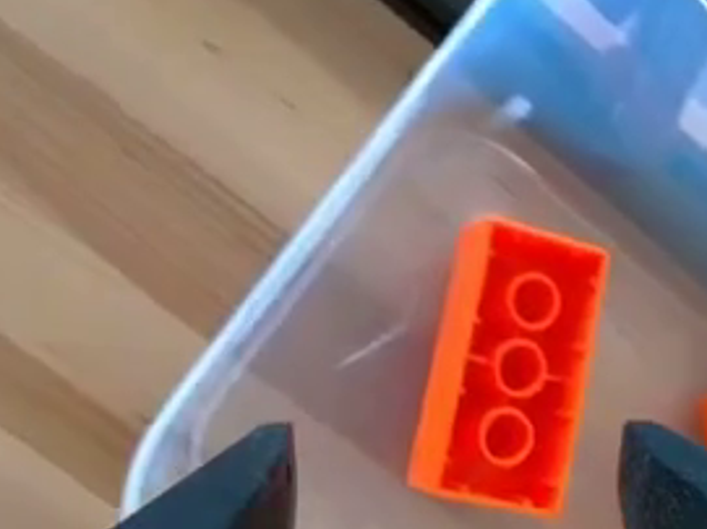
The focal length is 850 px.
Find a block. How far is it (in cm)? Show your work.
Location: (523, 287)
Opposite edges: (482, 503), (538, 229)
Apparent size = √((538 - 482)² + (503 - 229)²) = 280 px
Actual size ≈ 6.5 cm
Distance from the camera = focal length · actual size / apparent size = 850 · 6.5 / 280 = 19.7 cm
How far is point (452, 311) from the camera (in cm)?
20.1
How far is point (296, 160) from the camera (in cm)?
21.5
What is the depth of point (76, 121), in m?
0.20
